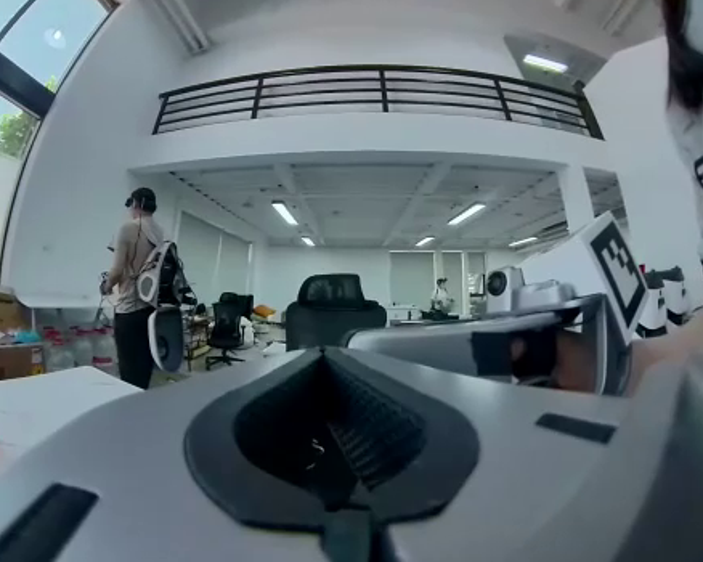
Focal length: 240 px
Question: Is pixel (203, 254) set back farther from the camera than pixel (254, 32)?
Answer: Yes

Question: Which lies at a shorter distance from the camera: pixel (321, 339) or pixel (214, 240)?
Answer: pixel (321, 339)

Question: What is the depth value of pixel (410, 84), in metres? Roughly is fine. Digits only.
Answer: 2.1

